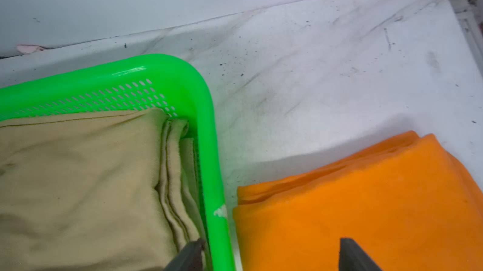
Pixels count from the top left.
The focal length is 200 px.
Depth-wise, along the approach, the tan folded long pants at (69, 196) lies in front of the fingers by 115 mm.
My fingers reach the green basket at (211, 134) once I move 54 mm to the left, 5 mm up and 108 mm forward.
Relative to the jaws, the side-to-side position of the tan folded long pants at (69, 196) is 229 mm to the left.
